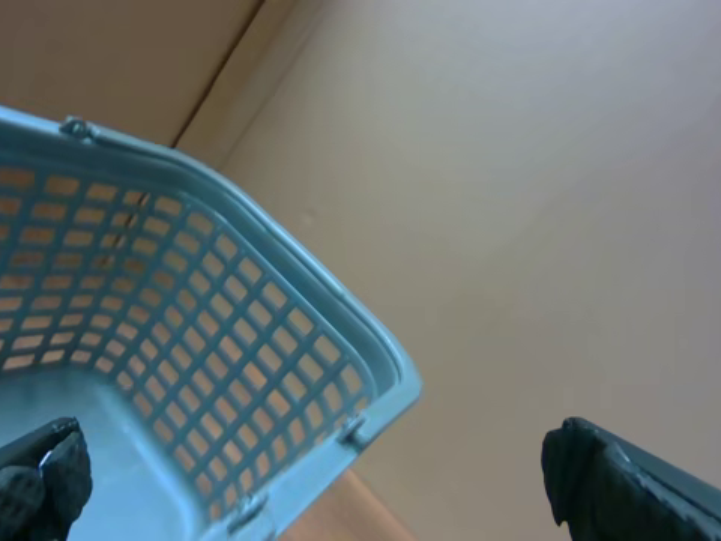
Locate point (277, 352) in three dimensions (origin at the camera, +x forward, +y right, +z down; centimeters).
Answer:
(43.5, -7.6, 7.4)

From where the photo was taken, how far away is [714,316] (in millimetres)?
576

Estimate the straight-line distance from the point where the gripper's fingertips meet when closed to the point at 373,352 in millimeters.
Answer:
306

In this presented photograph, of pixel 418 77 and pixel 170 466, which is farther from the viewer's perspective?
pixel 418 77

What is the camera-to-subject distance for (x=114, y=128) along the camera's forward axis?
0.604 metres

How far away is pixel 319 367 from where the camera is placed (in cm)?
42.5

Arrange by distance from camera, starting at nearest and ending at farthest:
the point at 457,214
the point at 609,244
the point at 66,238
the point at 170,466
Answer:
the point at 66,238 < the point at 170,466 < the point at 609,244 < the point at 457,214

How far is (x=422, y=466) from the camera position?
69.6cm

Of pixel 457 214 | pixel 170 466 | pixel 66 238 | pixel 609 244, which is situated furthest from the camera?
pixel 457 214

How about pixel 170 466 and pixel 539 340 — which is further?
pixel 539 340

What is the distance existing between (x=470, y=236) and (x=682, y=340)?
0.270m

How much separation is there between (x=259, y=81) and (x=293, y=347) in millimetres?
485

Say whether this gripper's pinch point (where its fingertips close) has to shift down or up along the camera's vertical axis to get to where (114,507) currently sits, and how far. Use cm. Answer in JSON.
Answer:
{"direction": "down", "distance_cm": 16.5}

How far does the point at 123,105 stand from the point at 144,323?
294 mm

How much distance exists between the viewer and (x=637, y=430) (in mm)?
605

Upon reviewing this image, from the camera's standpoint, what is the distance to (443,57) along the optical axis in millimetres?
673

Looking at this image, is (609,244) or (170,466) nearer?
(170,466)

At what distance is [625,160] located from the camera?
0.603 meters

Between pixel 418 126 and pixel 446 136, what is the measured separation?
4.3 centimetres

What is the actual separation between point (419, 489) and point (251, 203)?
48.0cm

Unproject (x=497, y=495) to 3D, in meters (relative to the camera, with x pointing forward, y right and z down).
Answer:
(0.661, 0.182, 0.300)

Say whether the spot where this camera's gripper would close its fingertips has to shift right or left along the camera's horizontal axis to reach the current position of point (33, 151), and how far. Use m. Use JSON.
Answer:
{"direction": "left", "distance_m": 0.211}

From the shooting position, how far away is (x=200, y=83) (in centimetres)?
66.9

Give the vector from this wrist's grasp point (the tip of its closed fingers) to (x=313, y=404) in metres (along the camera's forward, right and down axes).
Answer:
(0.327, -0.034, 0.083)

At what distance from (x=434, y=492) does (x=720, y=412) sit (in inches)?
14.04

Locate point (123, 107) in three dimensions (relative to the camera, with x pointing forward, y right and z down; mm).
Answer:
(595, -300, -207)

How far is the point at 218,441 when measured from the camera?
44.4 cm
